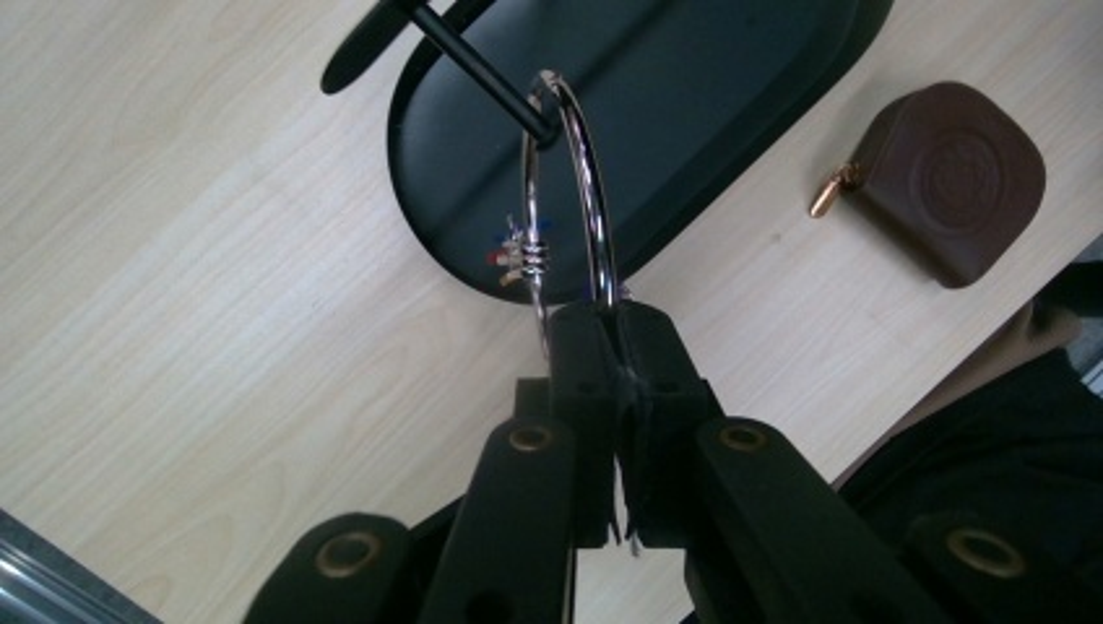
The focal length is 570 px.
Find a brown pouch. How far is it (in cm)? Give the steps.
Pixel: (943, 172)
Edges: (866, 134), (1018, 235)
Span in the image = sqrt((1018 - 866)**2 + (235 - 134)**2) = 182 px
Physical span ~ 10.6 cm
Distance from the camera = focal length * physical span / span in the image = 570 * 10.6 / 182 = 33.2 cm
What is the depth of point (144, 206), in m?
0.275
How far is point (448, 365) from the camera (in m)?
0.313
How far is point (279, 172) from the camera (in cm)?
28.2
